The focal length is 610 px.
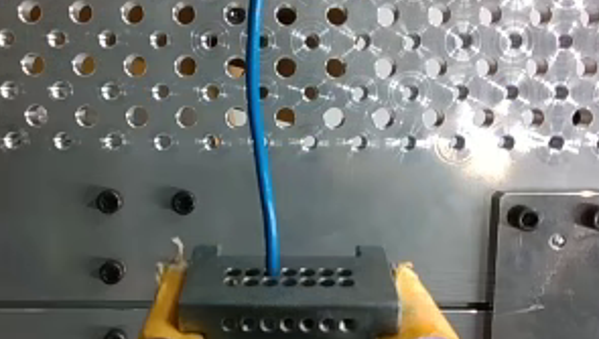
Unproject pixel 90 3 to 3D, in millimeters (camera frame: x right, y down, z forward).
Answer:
(-81, -65, 240)

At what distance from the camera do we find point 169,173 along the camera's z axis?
0.818ft

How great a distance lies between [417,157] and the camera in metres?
0.25

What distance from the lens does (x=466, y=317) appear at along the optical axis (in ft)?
0.86

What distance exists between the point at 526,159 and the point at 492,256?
0.140 feet

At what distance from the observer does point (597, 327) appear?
260 millimetres

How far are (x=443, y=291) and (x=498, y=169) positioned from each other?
5.6 cm

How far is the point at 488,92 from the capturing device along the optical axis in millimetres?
251

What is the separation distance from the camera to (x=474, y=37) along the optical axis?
24.8cm

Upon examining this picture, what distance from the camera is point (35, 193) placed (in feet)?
0.81

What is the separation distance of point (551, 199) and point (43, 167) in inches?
8.15

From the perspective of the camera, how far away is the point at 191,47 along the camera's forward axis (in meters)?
0.24

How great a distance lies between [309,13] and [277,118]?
43 millimetres

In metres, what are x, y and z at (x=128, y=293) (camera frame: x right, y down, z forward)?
(-0.072, 0.052, 0.255)

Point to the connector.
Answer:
[287, 299]
